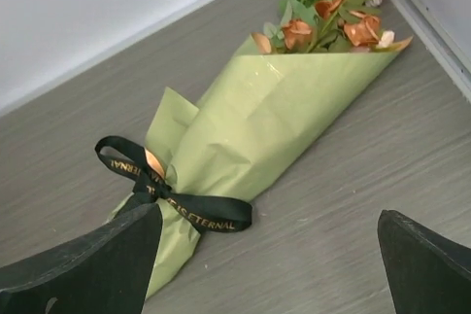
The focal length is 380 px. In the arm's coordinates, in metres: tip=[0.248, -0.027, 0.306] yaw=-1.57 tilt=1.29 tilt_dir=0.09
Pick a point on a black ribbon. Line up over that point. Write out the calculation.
Black ribbon: pixel (221, 215)
Going straight down, the gripper lands at: (349, 290)
Offset right in the picture ≈ -0.131 m
Offset up in the picture ≈ 0.080 m
Picture right, in the arm's axes = (cos(yaw), sin(yaw)) = (cos(-1.57), sin(-1.57)) = (0.001, -1.000)
Picture up, in the arm's axes = (-sin(yaw), cos(yaw)) = (1.000, 0.001)
Move = offset right · picture right + offset up · picture up = -0.131 · (0.001, -1.000) + 0.080 · (1.000, 0.001) = (0.080, 0.131) m
Goal = tip + move = (0.248, -0.027) + (0.080, 0.131) = (0.328, 0.104) m
Distance to move = √(0.080² + 0.131²) = 0.153 m
Lined up to begin with (within 0.02 m)? 0.153 ≥ 0.02, so no
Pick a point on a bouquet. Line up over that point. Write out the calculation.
Bouquet: pixel (211, 155)
Going straight down, the gripper lands at: (349, 290)
Offset right in the picture ≈ -0.132 m
Offset up in the picture ≈ 0.139 m
Picture right, in the arm's axes = (cos(yaw), sin(yaw)) = (cos(-1.57), sin(-1.57)) = (0.001, -1.000)
Picture up, in the arm's axes = (-sin(yaw), cos(yaw)) = (1.000, 0.001)
Move = offset right · picture right + offset up · picture up = -0.132 · (0.001, -1.000) + 0.139 · (1.000, 0.001) = (0.139, 0.132) m
Goal = tip + move = (0.248, -0.027) + (0.139, 0.132) = (0.387, 0.105) m
Distance to move = √(0.139² + 0.132²) = 0.192 m
Lined up to begin with (within 0.02 m)? 0.192 ≥ 0.02, so no
